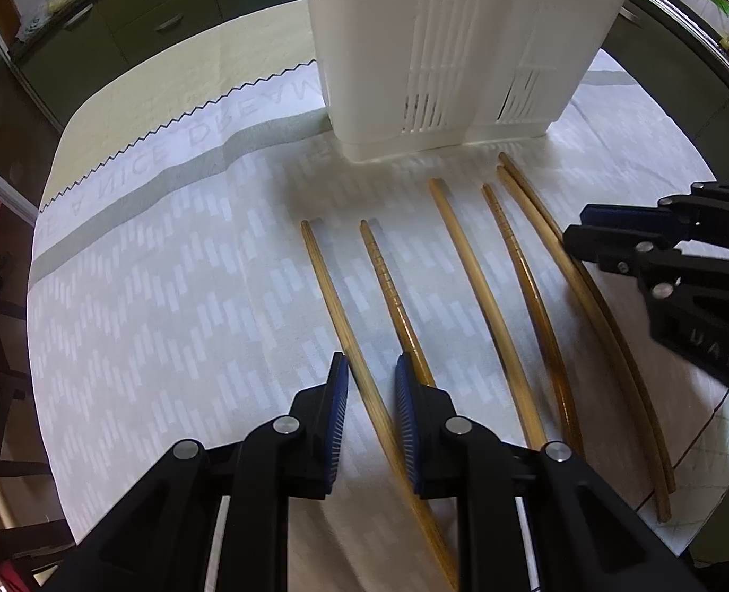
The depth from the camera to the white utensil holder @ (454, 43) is 3.6 inches.
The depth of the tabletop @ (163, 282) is 5.5 inches.
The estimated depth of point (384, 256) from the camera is 5.5 inches.
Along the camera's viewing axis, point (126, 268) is 5.6 inches out.
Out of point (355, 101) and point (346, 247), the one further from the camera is point (346, 247).
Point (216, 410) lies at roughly 4.8 inches from the camera.
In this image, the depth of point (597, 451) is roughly 4.4 inches.
